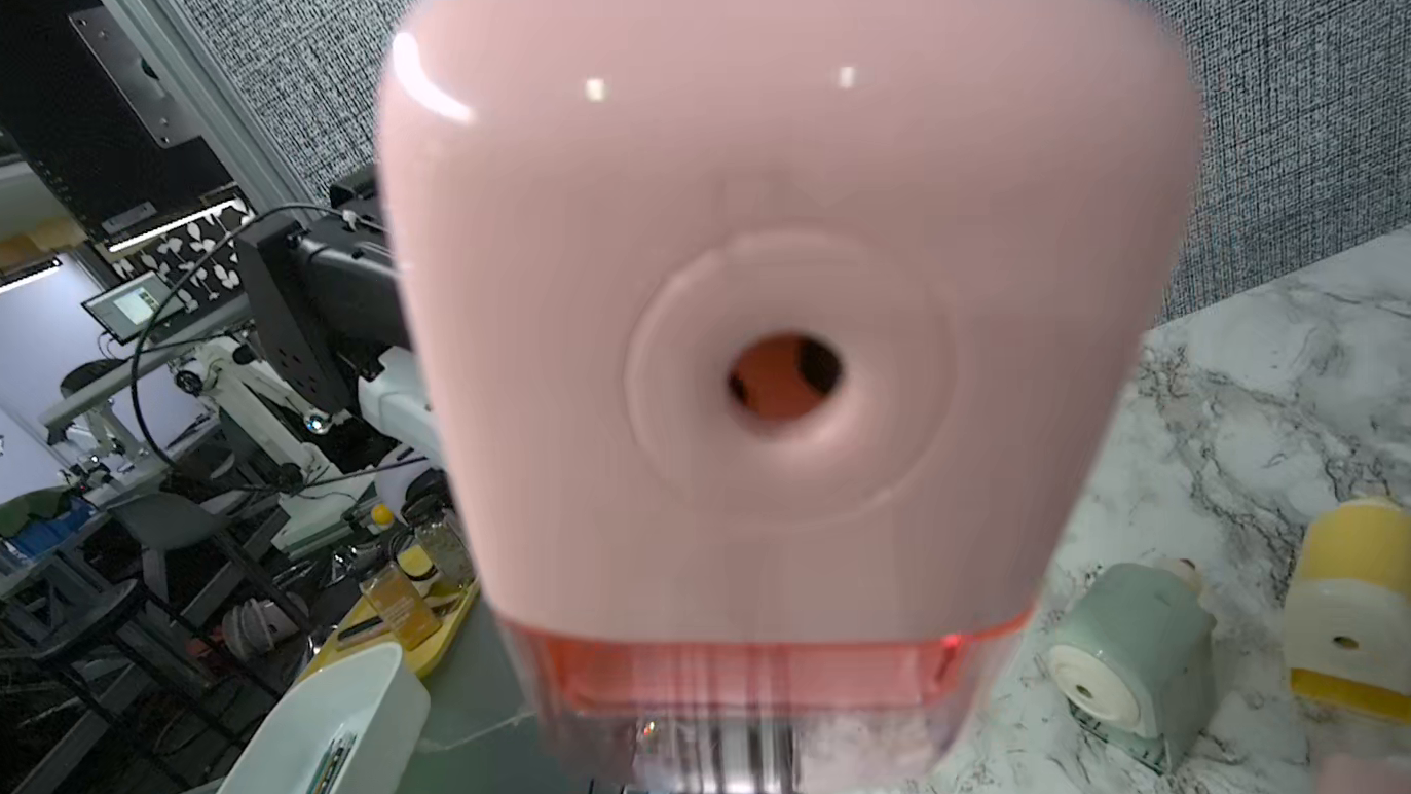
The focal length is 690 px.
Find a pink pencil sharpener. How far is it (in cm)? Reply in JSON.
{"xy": [790, 183], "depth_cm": 3.7}
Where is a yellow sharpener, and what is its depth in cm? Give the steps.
Location: (1351, 620)
Endpoints: (1343, 708), (1370, 497)
Size in pixels = sqrt((1370 - 1343)**2 + (708 - 497)**2) = 213 px
True size ~ 9.7 cm
Depth = focal length * true size / size in pixels = 690 * 9.7 / 213 = 31.4 cm
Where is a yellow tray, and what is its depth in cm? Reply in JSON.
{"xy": [454, 603], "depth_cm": 82.2}
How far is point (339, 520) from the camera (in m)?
1.225
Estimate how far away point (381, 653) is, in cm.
69.7
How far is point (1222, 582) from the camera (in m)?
0.429
